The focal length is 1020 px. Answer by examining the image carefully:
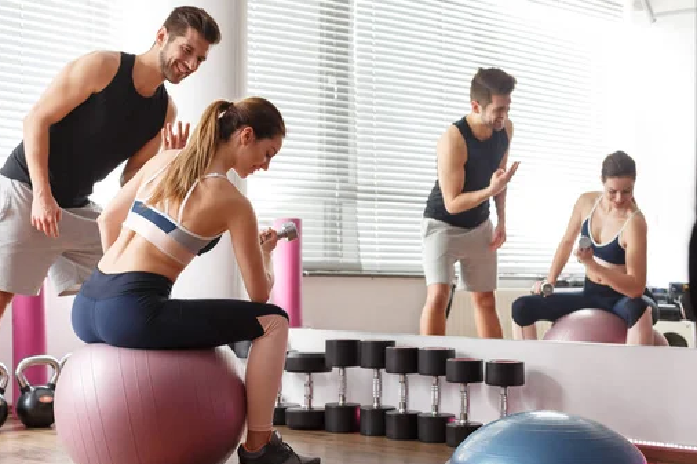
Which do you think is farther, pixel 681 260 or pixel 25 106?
pixel 25 106

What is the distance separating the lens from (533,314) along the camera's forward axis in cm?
362

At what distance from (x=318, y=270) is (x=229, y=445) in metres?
1.65

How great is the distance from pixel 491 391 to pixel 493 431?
857mm

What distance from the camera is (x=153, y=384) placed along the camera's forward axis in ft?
9.14

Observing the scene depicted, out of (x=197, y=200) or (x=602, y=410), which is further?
(x=602, y=410)

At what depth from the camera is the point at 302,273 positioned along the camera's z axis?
4543mm

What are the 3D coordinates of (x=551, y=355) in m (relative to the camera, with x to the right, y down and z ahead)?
(0.71, 0.44, 3.59)

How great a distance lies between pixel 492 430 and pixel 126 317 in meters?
1.10

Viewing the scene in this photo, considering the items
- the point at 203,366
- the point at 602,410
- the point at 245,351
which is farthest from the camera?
the point at 245,351

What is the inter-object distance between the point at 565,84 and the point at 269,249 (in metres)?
1.17

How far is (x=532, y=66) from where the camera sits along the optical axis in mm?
3650

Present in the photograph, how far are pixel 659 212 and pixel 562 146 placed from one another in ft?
1.39

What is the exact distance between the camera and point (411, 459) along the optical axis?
3399mm

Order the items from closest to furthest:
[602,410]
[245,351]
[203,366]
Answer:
[203,366], [602,410], [245,351]

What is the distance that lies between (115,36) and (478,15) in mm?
2089

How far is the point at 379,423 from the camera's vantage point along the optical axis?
12.9ft

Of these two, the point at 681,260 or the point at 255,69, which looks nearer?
the point at 681,260

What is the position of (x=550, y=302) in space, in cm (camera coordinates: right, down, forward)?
(70, 24, 355)

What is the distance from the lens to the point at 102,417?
279 cm

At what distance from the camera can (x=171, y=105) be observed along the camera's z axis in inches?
151

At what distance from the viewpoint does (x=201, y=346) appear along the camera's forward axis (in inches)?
115

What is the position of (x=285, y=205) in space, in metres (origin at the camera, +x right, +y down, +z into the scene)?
(-0.29, -0.12, 4.68)
